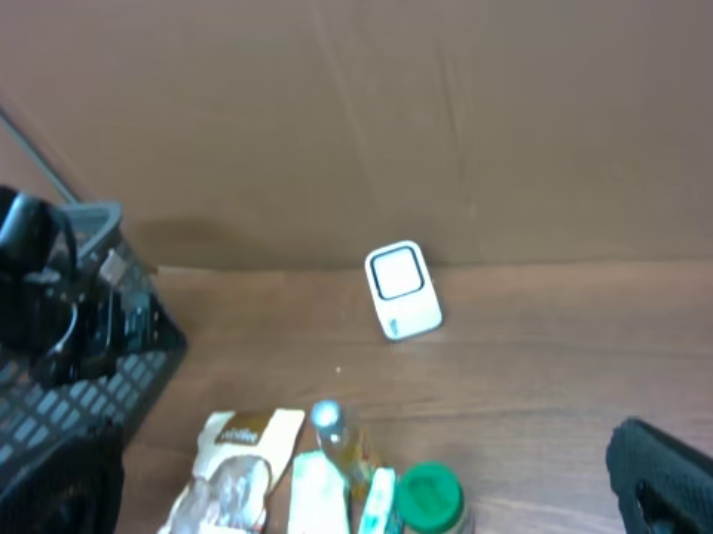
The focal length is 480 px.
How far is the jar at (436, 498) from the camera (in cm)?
47.3
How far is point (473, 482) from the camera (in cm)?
54.9
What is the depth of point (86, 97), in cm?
78.4
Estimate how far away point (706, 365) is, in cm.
56.8
